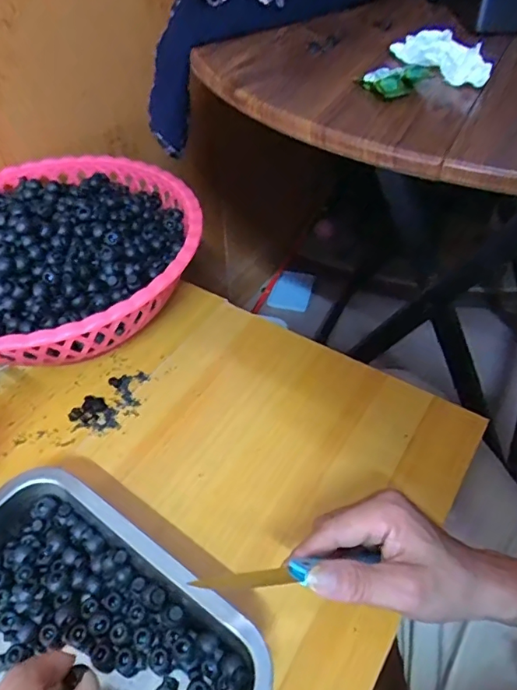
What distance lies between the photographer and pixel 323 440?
0.46 m

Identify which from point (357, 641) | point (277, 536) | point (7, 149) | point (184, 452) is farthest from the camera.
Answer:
point (7, 149)

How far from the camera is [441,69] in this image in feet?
1.41

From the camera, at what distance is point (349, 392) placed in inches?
19.25

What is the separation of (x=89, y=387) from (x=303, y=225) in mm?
832

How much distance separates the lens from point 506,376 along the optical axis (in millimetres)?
1181

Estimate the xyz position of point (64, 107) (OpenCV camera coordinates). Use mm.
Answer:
(-250, -306, 657)

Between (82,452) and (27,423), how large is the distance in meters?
0.07

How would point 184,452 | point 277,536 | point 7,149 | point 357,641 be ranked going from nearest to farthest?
point 357,641 → point 277,536 → point 184,452 → point 7,149

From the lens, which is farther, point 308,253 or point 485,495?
point 308,253

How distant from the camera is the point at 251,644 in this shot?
313mm

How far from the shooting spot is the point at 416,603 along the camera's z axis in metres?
0.30

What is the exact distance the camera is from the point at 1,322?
0.44 metres

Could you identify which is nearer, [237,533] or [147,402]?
[237,533]

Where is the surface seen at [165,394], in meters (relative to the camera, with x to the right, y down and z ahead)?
(-0.092, 0.049, 0.502)

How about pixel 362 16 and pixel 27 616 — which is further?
pixel 362 16

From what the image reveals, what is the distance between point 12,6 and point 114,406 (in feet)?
1.46

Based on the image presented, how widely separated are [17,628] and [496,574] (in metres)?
0.32

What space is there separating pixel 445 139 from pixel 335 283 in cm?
94.0

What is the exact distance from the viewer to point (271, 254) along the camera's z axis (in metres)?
1.36

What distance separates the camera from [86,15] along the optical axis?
0.64m

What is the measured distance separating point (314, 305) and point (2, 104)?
80.7 cm

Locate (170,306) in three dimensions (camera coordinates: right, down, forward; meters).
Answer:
(-0.098, -0.043, 0.572)
